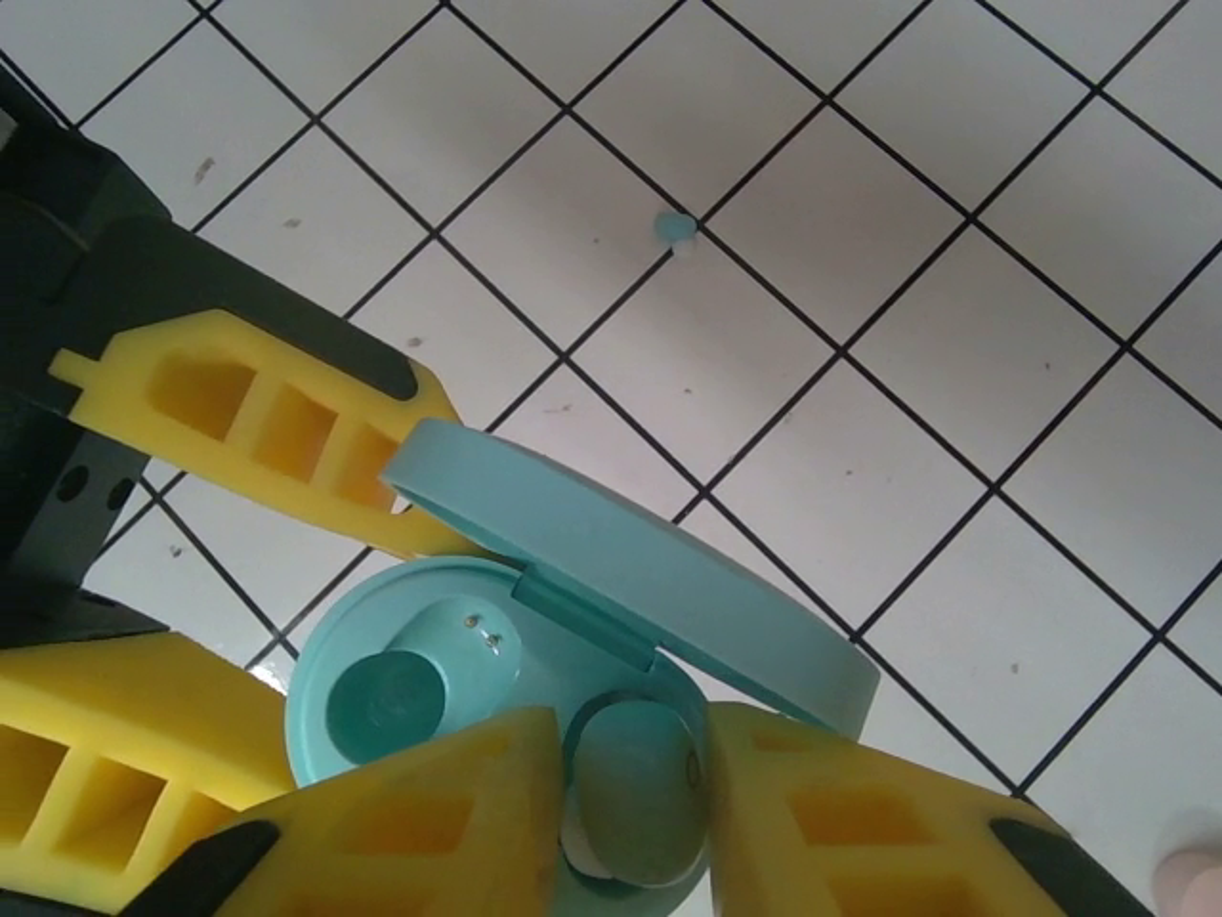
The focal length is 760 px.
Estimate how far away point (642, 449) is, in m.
0.379
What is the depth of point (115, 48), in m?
0.434
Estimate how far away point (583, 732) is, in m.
0.088
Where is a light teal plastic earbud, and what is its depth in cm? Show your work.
Pixel: (634, 812)
Edge pixels: (569, 793), (703, 793)
Size in the image = 703 - 569 = 134 px
Physical size ≈ 1.5 cm
Distance = focal length × physical size / size in the image = 760 × 1.5 / 134 = 8.5 cm
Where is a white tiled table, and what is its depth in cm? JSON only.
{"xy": [917, 287], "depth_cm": 38.5}
